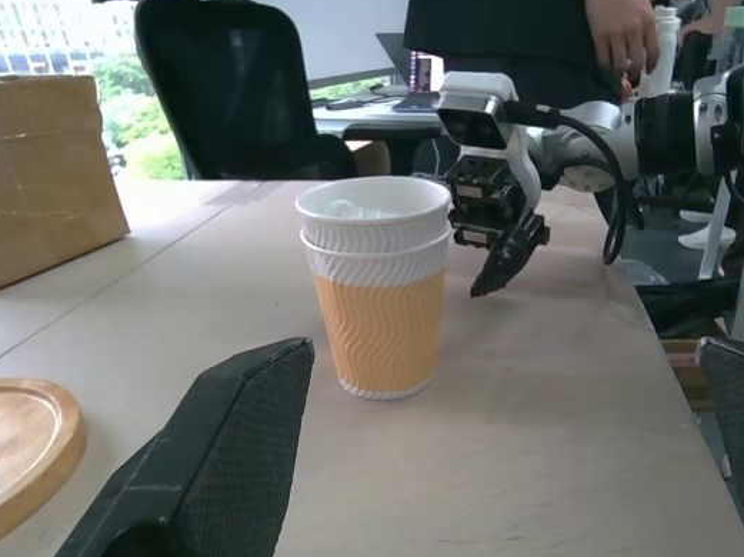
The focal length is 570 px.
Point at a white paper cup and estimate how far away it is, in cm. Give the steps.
Position in the image: (390, 224)
Opposite edges: (302, 214), (447, 214)
Size in the image = 447 - 302 = 145 px
Actual size: about 6.7 cm
Depth = focal length * actual size / size in the image = 570 * 6.7 / 145 = 26.3 cm
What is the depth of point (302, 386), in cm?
9.6
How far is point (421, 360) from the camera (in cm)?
29.0
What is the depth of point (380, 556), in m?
0.199
